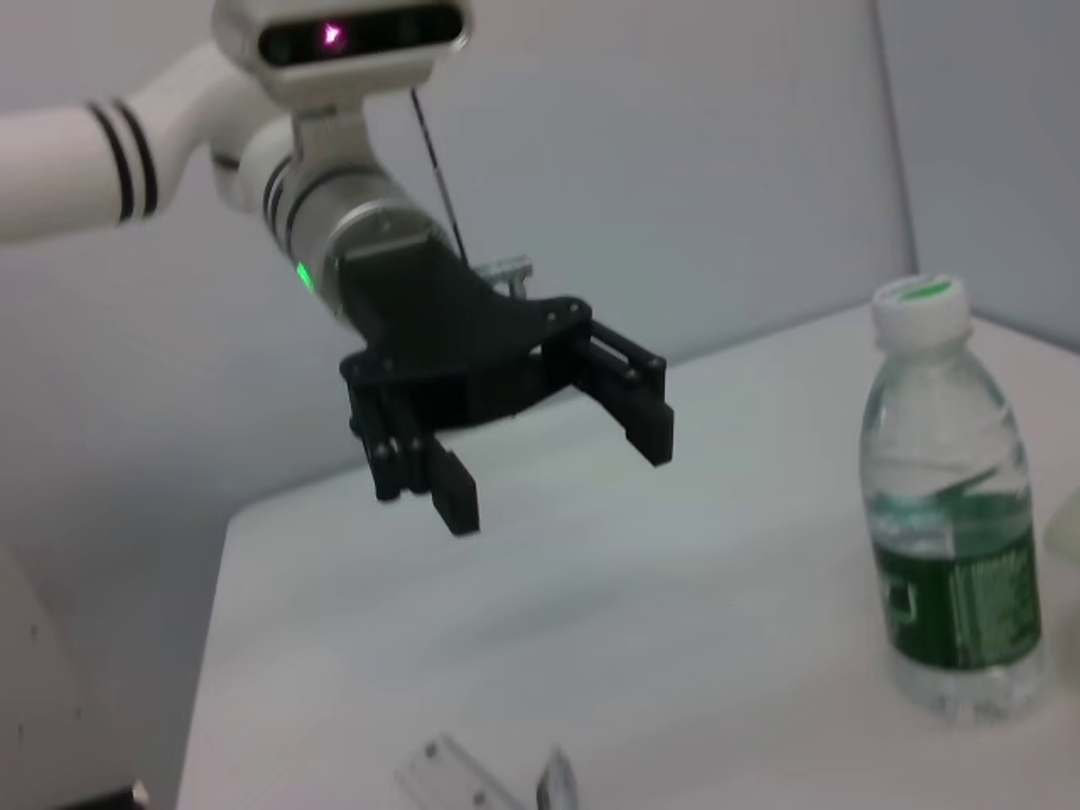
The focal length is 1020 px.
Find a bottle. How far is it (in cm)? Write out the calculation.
Pixel: (944, 559)
Opposite edges: (912, 278), (983, 721)
Size in pixels = √((983 - 912)² + (721 - 278)²) = 449 px
Actual size ≈ 18.0 cm
Depth = focal length · actual size / size in pixels = 1020 · 18.0 / 449 = 40.9 cm
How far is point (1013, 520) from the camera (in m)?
0.380
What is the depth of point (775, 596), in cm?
52.6
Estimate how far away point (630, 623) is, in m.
0.536
